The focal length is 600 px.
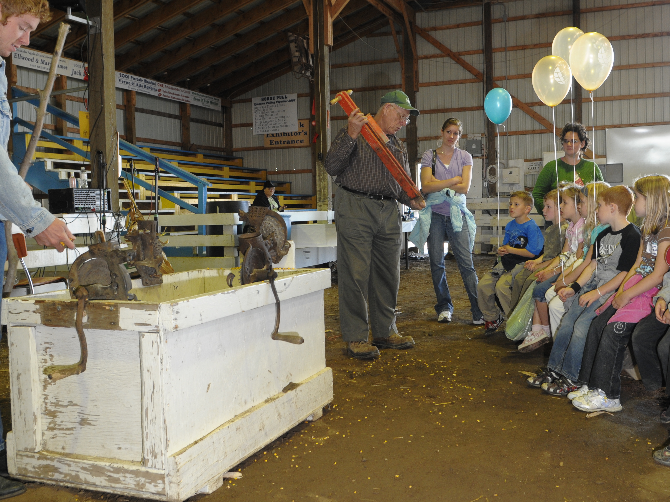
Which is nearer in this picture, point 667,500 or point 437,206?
point 667,500

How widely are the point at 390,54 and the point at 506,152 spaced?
391 cm

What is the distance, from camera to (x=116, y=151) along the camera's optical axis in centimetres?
516

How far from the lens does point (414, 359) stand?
3.50 meters

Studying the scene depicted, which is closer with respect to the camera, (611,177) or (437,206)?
(437,206)

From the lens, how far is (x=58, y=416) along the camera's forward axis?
1931 millimetres

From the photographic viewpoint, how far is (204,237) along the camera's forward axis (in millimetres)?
6121

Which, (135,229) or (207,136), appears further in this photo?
(207,136)

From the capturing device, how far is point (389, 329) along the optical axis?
3.78m

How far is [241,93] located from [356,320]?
14536mm

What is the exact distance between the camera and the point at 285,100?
15937 mm

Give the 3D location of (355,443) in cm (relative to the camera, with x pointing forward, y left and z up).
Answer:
(227, -8, -73)

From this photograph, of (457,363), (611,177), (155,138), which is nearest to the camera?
(457,363)

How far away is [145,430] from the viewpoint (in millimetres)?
1778

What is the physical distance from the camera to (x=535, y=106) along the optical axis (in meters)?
13.3

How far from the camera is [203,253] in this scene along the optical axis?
23.1 ft

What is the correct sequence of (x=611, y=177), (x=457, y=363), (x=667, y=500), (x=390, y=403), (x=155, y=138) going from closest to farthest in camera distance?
(x=667, y=500)
(x=390, y=403)
(x=457, y=363)
(x=611, y=177)
(x=155, y=138)

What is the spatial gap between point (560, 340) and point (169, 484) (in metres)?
1.93

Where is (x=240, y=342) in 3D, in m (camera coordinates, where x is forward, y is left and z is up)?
(2.07, 0.32, -0.31)

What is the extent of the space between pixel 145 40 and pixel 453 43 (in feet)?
23.2

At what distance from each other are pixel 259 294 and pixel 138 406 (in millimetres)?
533

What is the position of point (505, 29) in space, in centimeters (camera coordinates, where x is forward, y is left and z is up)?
(1340, -394, 511)

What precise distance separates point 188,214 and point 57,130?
743 cm
